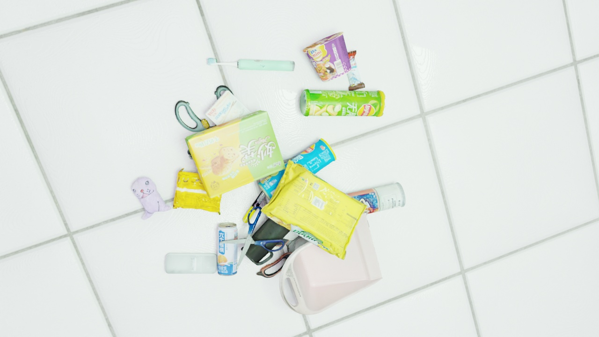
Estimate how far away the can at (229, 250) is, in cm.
114.9
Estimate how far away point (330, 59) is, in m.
1.054
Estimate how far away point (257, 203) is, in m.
1.159
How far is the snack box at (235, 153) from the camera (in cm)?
107.2
